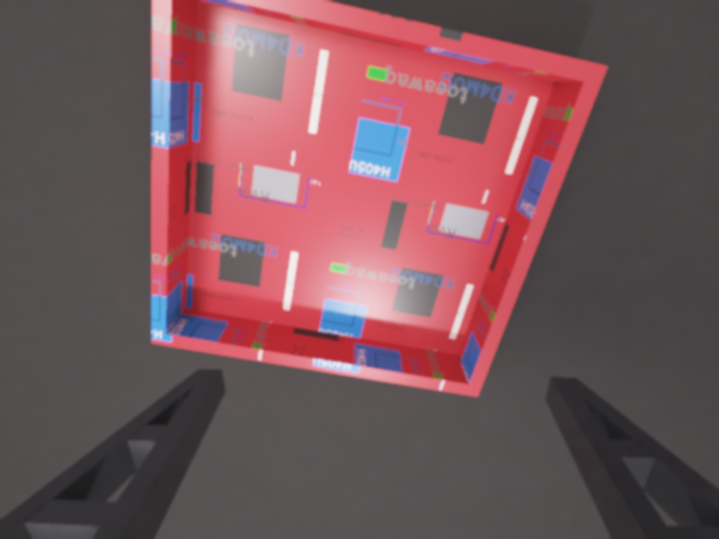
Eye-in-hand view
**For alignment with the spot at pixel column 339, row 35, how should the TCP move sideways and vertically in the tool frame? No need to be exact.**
Left: 2 cm / up: 7 cm.

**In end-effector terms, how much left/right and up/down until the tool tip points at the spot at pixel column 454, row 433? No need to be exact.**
Right: 5 cm / down: 16 cm.

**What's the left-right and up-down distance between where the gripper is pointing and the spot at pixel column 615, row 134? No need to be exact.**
Right: 11 cm / up: 3 cm.

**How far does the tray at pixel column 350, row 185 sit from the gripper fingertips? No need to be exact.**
Approx. 15 cm.

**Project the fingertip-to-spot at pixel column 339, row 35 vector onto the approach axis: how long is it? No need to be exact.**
Approx. 15 cm.

